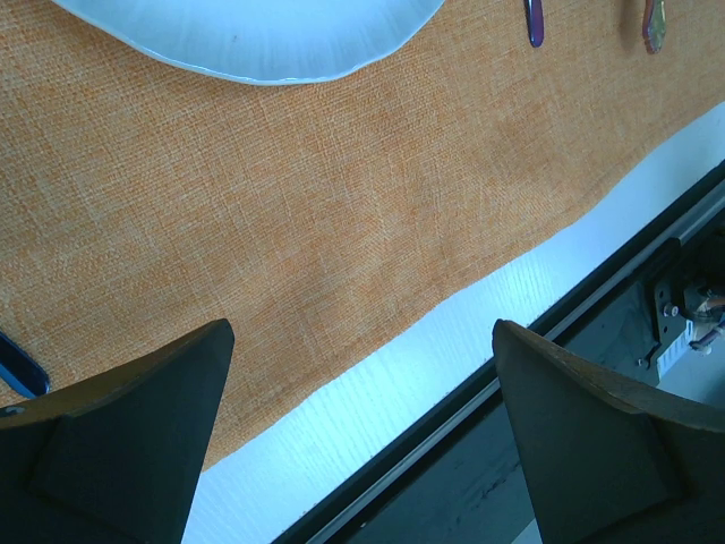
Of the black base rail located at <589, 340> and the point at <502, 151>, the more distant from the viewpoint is the black base rail located at <589, 340>.
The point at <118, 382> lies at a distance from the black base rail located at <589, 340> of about 36.0 centimeters.
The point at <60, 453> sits 6.8 centimeters from the camera.
